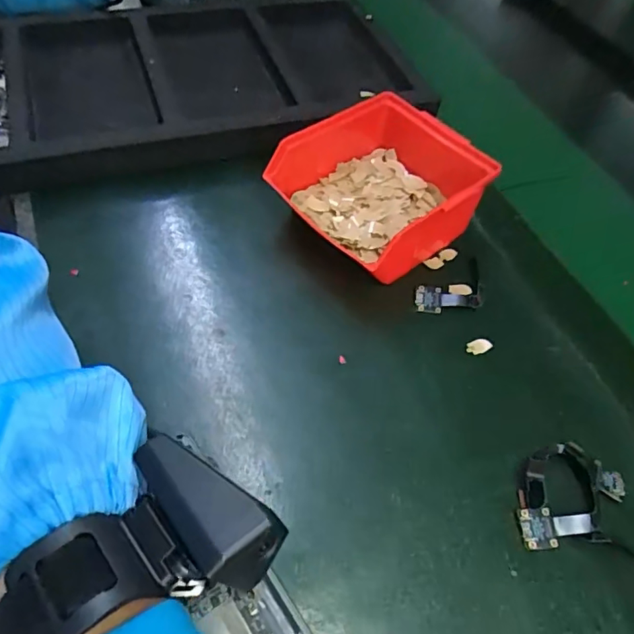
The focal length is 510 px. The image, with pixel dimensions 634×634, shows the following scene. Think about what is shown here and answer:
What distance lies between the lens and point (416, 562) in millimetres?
273

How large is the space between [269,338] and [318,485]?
113 millimetres

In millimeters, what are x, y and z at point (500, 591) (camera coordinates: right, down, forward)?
(96, 144, 270)

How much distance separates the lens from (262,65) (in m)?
0.52

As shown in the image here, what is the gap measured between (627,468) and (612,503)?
29mm

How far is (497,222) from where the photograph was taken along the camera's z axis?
41.8 centimetres

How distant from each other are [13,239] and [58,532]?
0.16 m

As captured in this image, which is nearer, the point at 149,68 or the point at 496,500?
the point at 496,500

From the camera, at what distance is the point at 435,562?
27.5cm

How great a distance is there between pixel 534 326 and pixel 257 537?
0.26 m

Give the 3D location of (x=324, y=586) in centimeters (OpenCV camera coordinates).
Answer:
(0.4, 13.7, 26.1)

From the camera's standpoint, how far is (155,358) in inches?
14.39

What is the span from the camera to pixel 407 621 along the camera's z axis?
0.26 metres

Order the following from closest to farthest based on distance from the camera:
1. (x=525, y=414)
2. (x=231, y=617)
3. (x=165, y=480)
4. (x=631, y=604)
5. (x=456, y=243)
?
(x=165, y=480) → (x=231, y=617) → (x=631, y=604) → (x=525, y=414) → (x=456, y=243)

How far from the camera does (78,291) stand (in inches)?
14.33

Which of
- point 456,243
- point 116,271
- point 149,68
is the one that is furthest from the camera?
point 149,68

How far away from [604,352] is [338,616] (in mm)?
250

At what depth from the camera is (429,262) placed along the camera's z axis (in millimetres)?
397

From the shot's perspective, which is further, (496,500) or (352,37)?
(352,37)

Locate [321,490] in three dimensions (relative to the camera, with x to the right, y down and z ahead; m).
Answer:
(0.003, 0.100, 0.296)

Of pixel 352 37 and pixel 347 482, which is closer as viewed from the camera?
pixel 347 482

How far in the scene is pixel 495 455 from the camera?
1.031 feet

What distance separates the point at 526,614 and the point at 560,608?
1.8 cm
